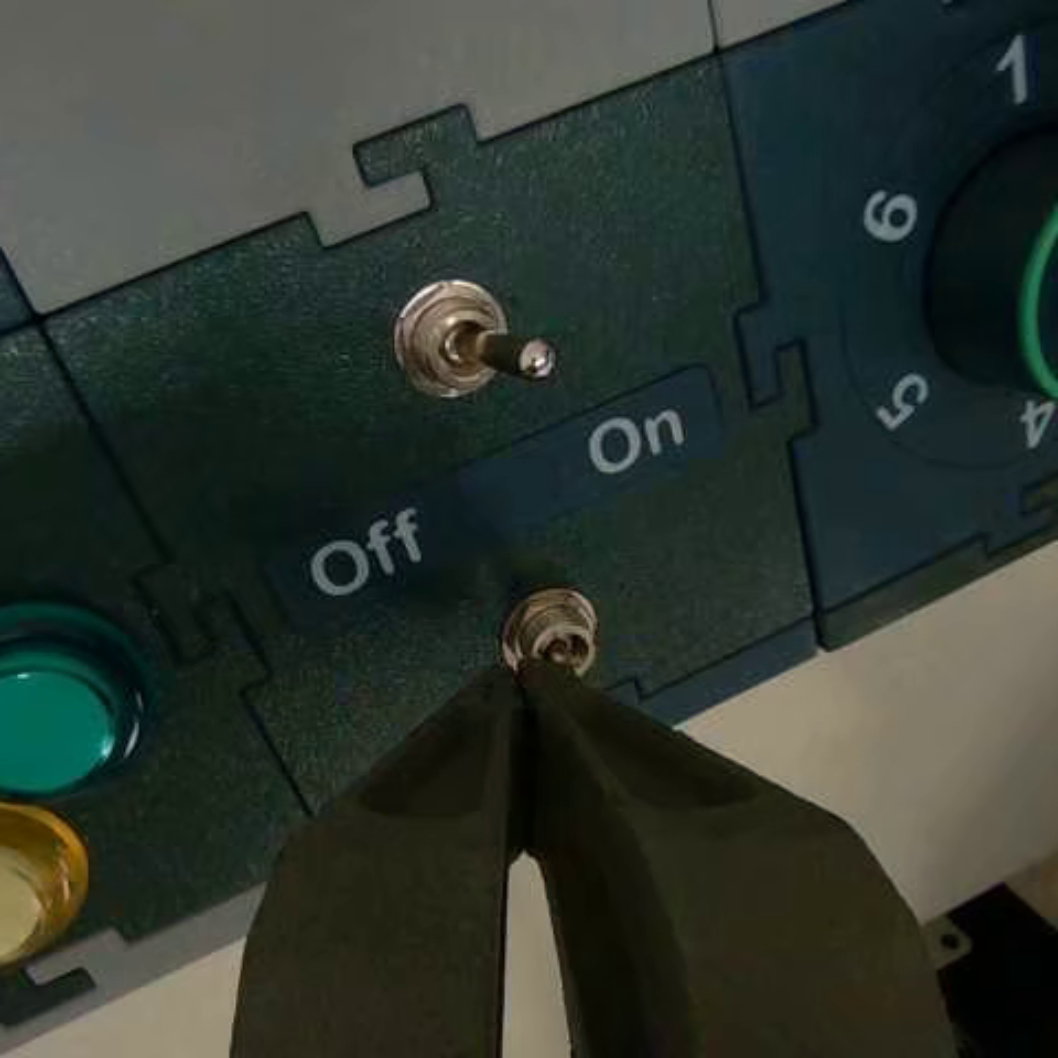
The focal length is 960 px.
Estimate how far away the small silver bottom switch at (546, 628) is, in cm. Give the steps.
Real span ≈ 1.6 cm
Edge pixels: (504, 624), (596, 633)
Apparent span = √((596 − 504)² + (633 − 624)²) = 92 px
Distance from the camera = focal length × real span ÷ apparent span = 960 × 1.6 ÷ 92 = 16.7 cm
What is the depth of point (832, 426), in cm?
16.4
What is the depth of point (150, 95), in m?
0.116
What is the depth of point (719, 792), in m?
0.091
